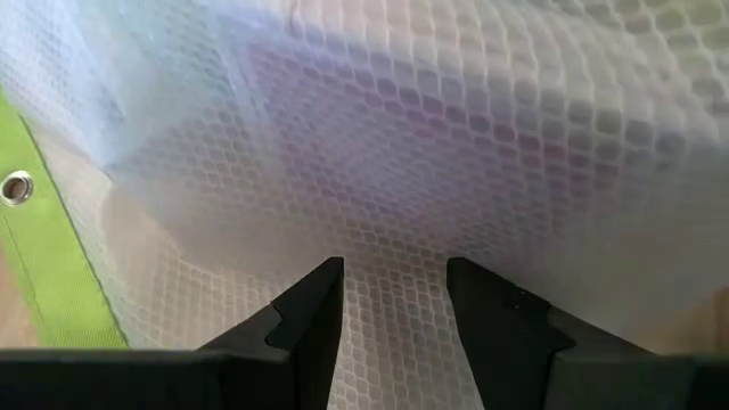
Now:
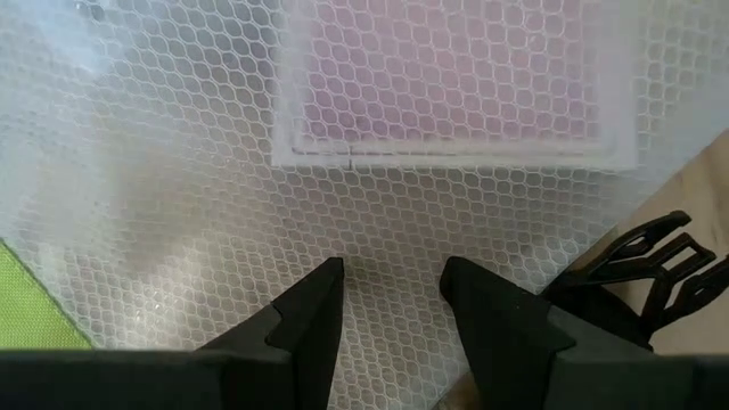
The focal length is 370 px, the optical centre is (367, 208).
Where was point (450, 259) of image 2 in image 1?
on the gripper
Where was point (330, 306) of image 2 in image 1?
on the gripper
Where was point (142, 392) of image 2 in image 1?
on the gripper
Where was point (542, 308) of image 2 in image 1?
on the gripper
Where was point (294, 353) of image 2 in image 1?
on the gripper
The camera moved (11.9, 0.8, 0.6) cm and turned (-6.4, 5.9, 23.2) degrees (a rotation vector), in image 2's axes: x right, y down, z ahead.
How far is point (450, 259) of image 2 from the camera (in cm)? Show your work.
Match in image 1: it moves with the camera, so can't triangulate
Depth by eye ≈ 10.6 cm
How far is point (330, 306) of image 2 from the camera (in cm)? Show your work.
Match in image 1: it moves with the camera, so can't triangulate
Depth by eye ≈ 8.0 cm
